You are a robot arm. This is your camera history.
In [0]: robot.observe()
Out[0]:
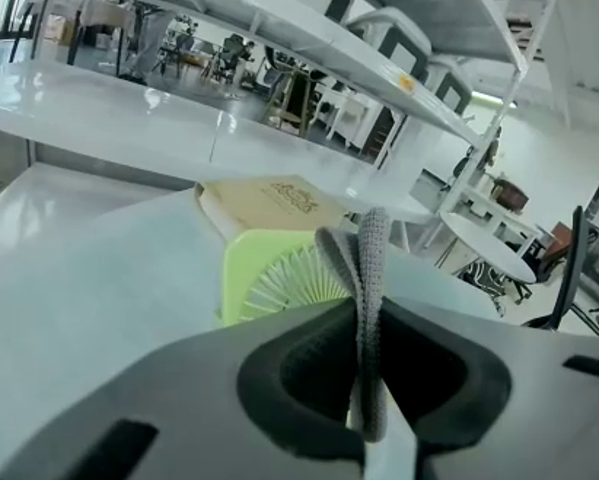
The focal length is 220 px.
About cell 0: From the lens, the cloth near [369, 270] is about 9.4 centimetres away.
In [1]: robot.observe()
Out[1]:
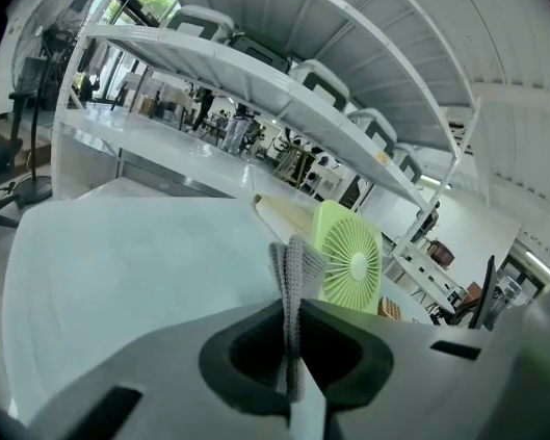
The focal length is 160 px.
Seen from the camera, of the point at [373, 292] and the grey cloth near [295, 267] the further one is the point at [373, 292].
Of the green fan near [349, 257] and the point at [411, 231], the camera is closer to the green fan near [349, 257].
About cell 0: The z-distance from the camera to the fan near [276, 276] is 14.7 centimetres.
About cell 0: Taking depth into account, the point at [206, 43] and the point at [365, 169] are 499.5 centimetres apart.
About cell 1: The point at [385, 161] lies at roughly 56.4 centimetres from the camera.
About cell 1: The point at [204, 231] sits 23.0 centimetres from the camera.
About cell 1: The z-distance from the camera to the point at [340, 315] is 7.2 centimetres.
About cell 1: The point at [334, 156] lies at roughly 109.7 centimetres from the camera.
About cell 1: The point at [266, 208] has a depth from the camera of 35.3 centimetres.
